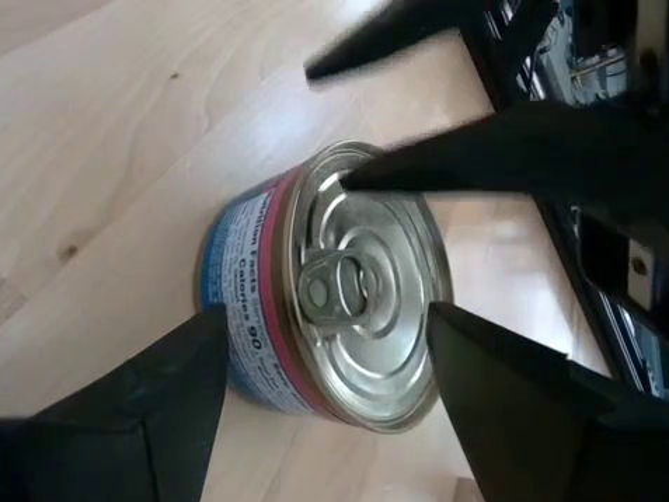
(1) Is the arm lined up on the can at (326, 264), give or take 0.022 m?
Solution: yes
